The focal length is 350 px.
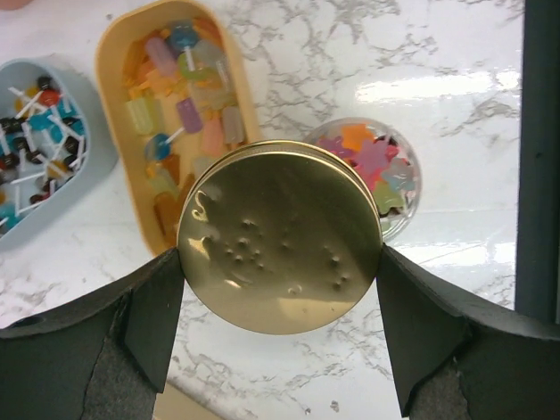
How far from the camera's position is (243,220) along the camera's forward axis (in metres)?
0.131

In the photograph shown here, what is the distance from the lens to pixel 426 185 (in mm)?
261

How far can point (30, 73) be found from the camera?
0.281m

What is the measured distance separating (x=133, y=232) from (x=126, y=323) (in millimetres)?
241

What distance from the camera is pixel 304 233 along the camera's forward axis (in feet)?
0.433

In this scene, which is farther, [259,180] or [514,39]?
[514,39]

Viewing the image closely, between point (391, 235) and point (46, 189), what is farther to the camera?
point (46, 189)

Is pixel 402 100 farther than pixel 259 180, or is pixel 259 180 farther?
pixel 402 100

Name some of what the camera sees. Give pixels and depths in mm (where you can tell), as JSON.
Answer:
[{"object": "small clear round jar", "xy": [391, 175]}, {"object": "white veined marble bench", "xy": [423, 49], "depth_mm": 248}, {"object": "candies", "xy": [359, 143], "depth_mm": 207}, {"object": "round gold lid", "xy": [280, 235], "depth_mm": 133}, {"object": "grey-blue tray", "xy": [101, 146], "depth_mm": 277}, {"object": "yellow oval tray", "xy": [247, 103], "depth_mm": 248}]

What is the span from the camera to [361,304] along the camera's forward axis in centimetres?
28.4

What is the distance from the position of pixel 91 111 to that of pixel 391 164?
0.750 ft

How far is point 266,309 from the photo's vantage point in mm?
145

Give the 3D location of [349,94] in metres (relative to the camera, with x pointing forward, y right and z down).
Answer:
(0.262, 0.052, -0.087)

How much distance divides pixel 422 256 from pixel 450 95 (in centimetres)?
12.1

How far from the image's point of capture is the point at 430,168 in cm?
25.8

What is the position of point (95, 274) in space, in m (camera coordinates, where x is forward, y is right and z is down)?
(0.327, -0.172, 0.060)

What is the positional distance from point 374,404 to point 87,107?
337 mm

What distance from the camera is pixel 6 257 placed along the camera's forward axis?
0.345 metres
